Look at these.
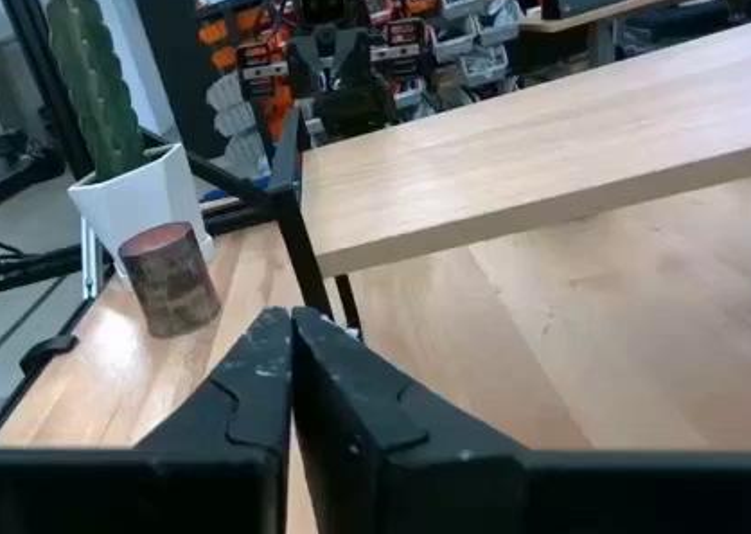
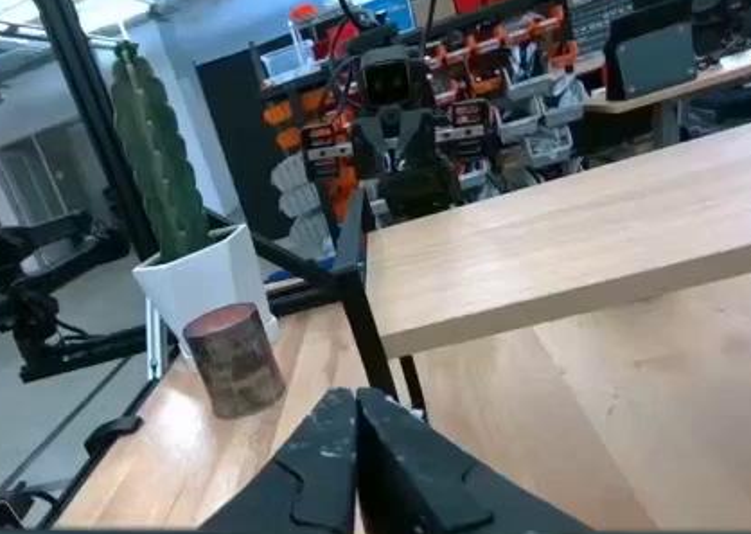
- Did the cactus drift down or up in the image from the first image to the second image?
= down
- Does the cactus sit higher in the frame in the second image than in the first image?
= no
